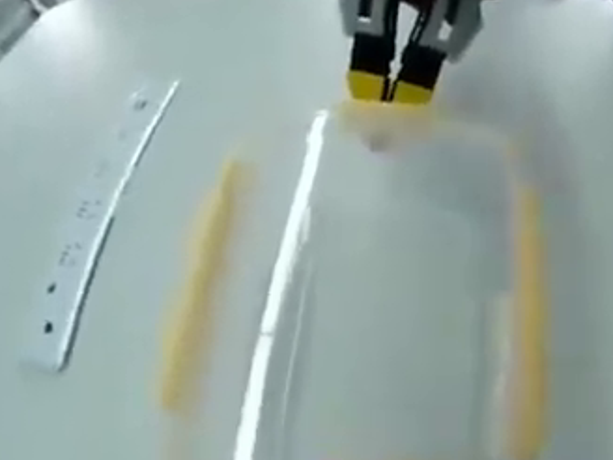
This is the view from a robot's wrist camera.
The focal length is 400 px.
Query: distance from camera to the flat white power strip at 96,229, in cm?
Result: 29.5 centimeters.
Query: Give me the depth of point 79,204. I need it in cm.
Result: 31.5 centimeters.
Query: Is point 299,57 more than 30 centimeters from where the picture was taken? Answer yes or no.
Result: Yes.
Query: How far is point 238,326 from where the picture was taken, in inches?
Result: 9.1 inches.
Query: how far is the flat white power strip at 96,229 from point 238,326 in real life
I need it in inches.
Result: 6.3 inches.
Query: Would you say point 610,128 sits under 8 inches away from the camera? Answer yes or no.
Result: No.
